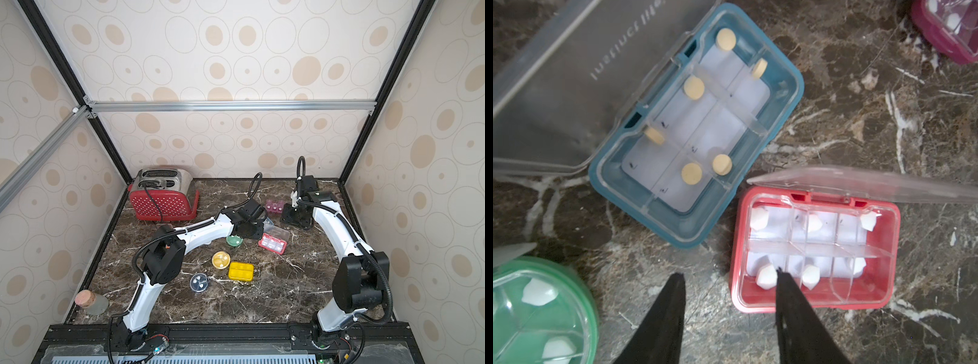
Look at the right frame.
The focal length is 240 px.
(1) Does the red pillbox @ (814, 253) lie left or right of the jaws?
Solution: Looks like right.
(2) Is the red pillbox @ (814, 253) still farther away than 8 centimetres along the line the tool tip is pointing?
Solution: no
